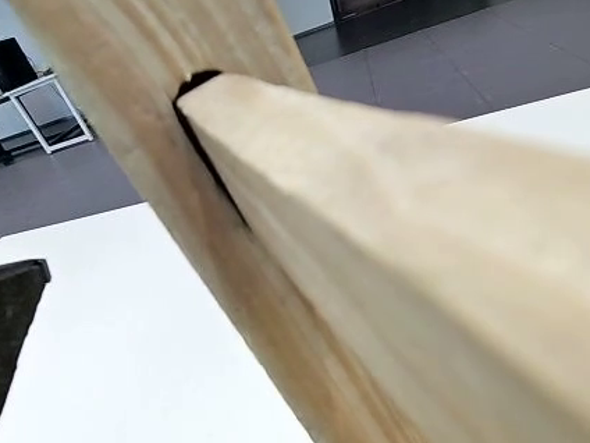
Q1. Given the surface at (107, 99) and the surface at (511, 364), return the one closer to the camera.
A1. the surface at (511, 364)

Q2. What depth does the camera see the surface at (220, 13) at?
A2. roughly 7.8 centimeters

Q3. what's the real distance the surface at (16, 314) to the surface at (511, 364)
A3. roughly 9.5 centimeters

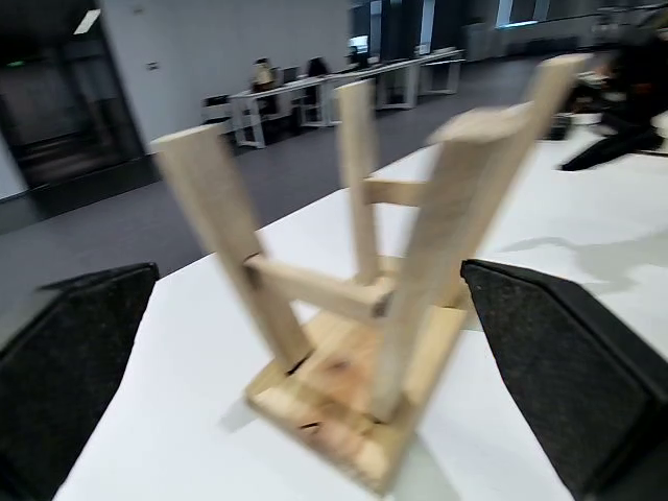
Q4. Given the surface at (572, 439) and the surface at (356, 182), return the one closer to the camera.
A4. the surface at (572, 439)

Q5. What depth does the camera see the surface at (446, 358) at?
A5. roughly 28.3 centimeters

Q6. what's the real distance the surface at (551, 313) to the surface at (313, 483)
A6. roughly 21.3 centimeters

